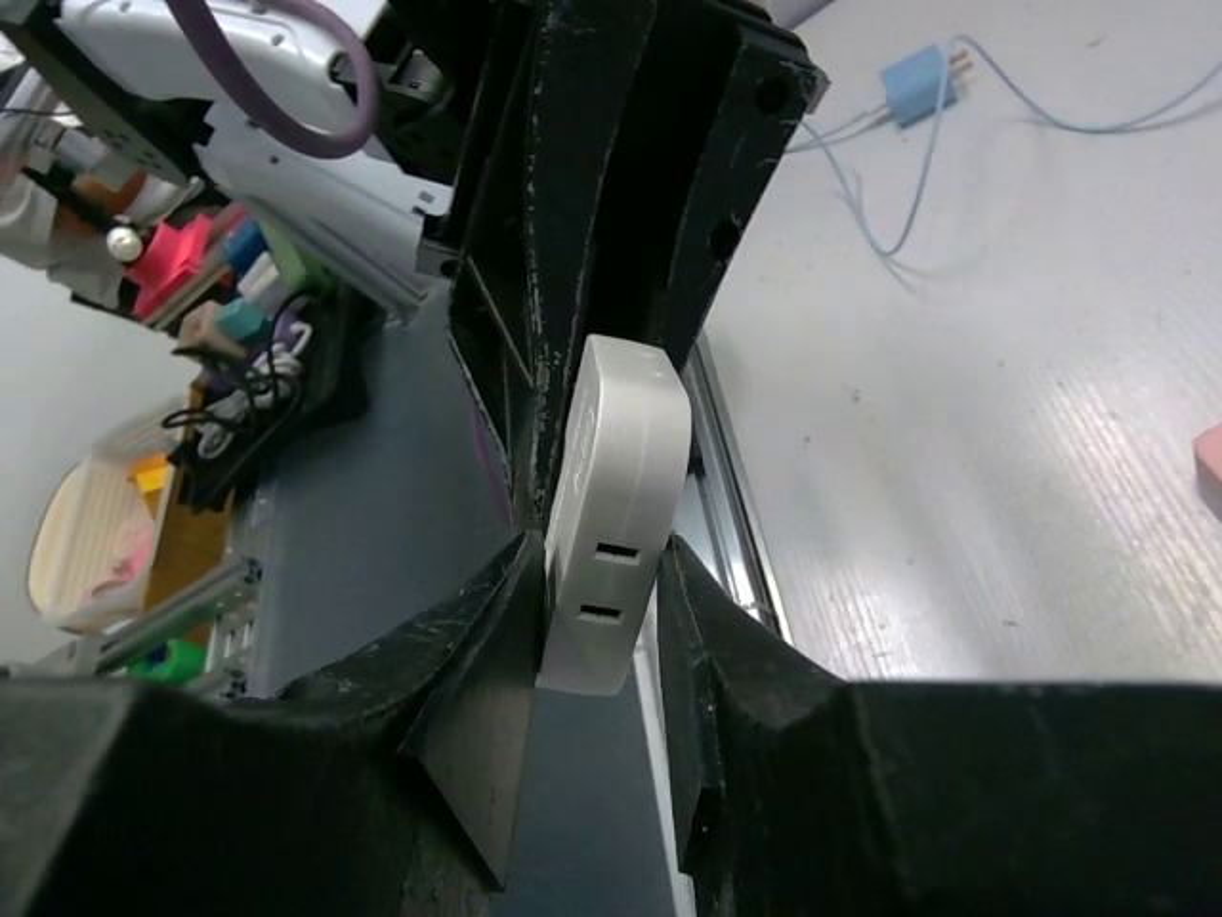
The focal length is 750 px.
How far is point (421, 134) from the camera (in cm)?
28.3
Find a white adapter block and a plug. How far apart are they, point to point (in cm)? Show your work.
White adapter block: pixel (631, 419), depth: about 12.8 cm
Plug: pixel (913, 77), depth: about 52.6 cm
Difference in the image plane: about 33.0 cm
Depth difference = 52.6 - 12.8 = 39.8 cm
Straight-line distance = sqrt(difference in the image plane^2 + depth difference^2) = sqrt(33.0^2 + 39.8^2) = 51.7 cm
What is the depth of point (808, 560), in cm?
44.3
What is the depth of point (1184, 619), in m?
0.33
